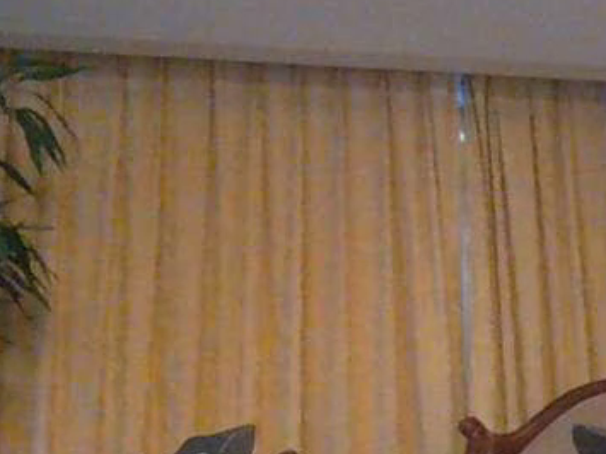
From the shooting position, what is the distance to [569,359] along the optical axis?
255.7 cm

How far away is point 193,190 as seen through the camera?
2610 mm

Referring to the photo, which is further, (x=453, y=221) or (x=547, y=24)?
(x=453, y=221)

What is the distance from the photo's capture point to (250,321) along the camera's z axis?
8.213 ft

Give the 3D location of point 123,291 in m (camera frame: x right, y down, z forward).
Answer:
(-0.641, 0.235, 2.507)

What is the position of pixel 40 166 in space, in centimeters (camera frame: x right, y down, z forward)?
(-83.4, -18.9, 228.3)

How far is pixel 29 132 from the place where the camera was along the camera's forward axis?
219.6cm

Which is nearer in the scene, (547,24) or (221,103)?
(547,24)

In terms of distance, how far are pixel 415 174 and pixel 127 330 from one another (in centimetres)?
123.6

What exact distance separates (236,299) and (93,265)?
20.68 inches

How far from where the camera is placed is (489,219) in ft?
8.725

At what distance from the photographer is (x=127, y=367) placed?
2.446 metres

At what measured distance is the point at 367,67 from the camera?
2.712 meters

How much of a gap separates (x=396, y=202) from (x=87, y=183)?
1.155 m

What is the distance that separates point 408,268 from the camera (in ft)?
8.427

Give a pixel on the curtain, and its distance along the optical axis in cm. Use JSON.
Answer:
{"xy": [347, 275], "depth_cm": 256.6}

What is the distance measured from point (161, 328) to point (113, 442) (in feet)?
1.407
